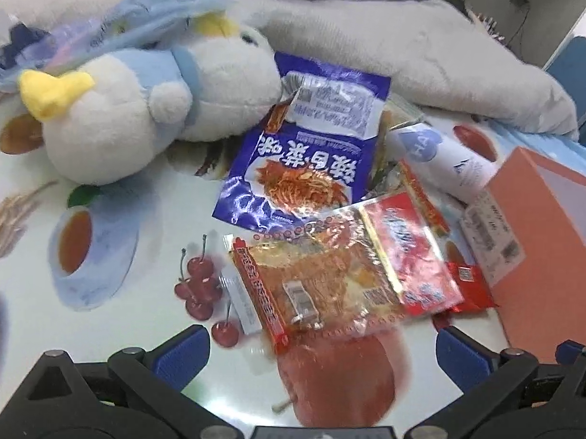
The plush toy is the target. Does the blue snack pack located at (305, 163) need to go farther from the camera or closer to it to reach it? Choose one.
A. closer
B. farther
A. closer
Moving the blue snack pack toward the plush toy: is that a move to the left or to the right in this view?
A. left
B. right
A. left
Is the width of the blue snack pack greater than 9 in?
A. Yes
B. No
B. No
